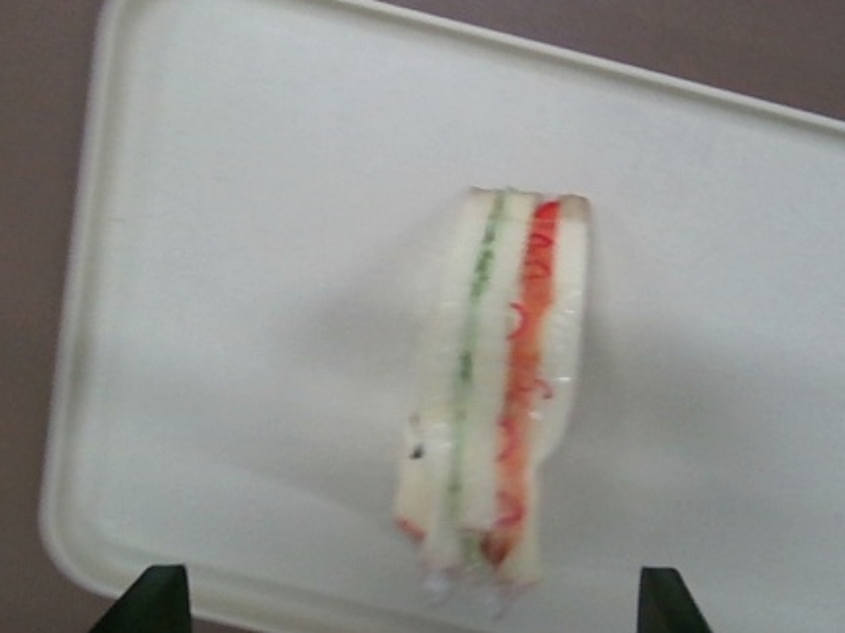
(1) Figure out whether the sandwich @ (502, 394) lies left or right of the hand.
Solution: right
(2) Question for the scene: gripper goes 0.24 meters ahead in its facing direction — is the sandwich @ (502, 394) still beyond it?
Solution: Nope
